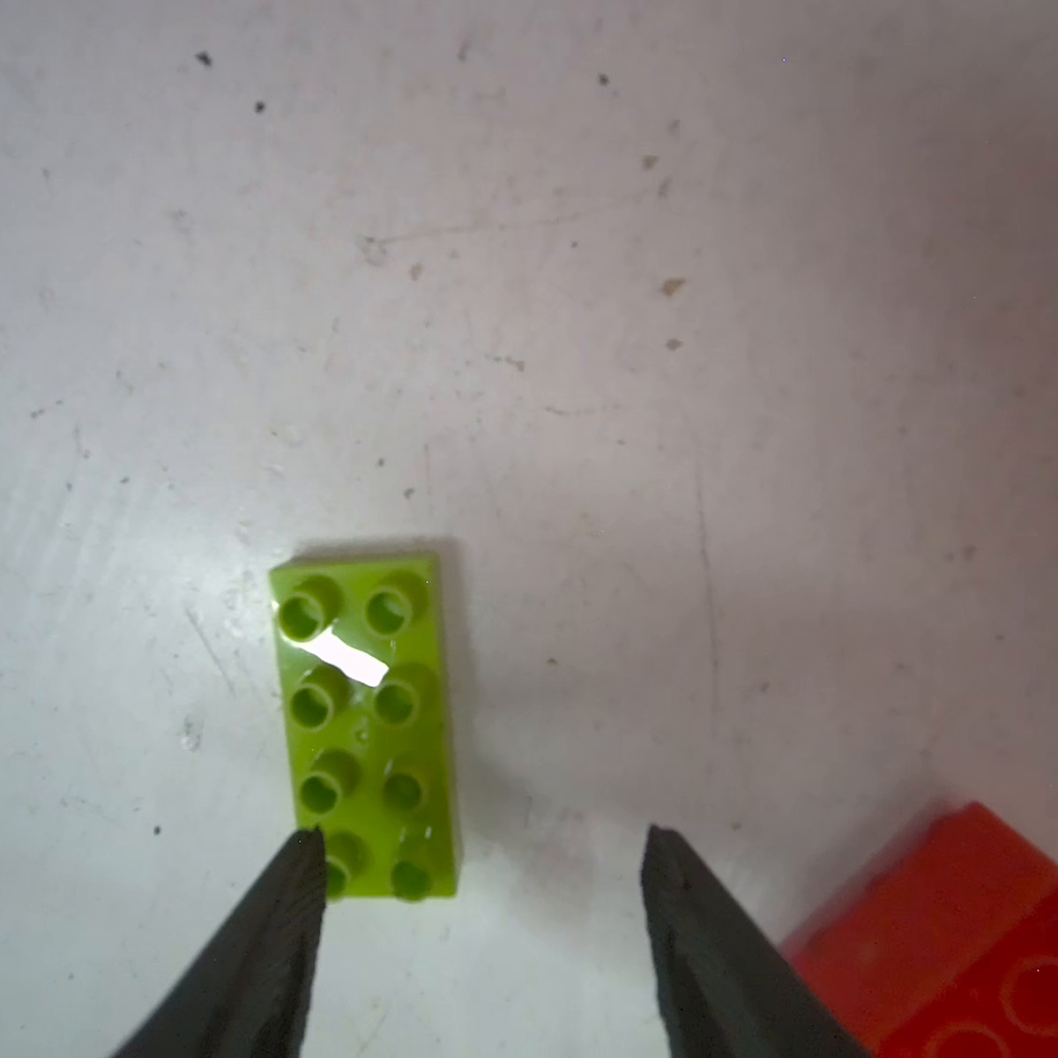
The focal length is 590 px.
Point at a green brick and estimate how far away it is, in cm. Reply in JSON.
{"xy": [369, 724], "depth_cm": 11.4}
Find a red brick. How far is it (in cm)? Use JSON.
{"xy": [991, 944], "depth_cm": 9.2}
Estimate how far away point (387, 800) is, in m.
0.111
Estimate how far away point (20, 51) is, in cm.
11.3
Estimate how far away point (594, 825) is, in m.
0.122
